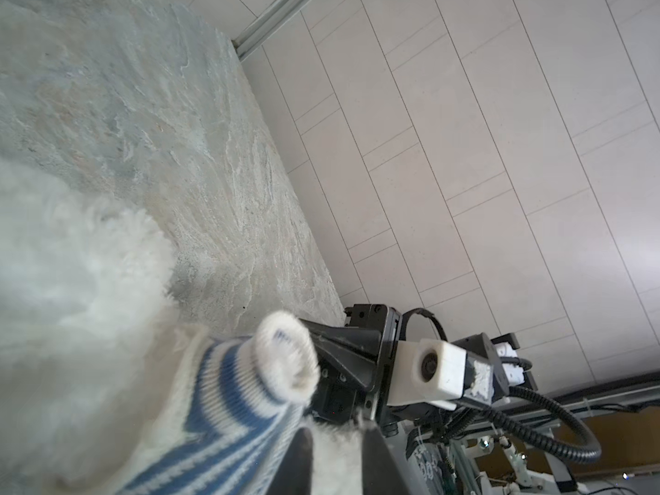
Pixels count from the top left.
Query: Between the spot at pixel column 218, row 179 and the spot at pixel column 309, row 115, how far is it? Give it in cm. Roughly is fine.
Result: Somewhere around 37 cm.
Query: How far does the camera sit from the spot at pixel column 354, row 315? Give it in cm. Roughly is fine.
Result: 29 cm or so.
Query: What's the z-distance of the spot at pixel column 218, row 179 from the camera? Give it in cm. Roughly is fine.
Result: Estimated at 51 cm.
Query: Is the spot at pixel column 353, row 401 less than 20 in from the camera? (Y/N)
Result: Y.
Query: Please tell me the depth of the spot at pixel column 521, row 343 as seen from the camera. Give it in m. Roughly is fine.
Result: Close to 0.67 m.
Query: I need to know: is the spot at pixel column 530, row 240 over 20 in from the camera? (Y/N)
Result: Y.
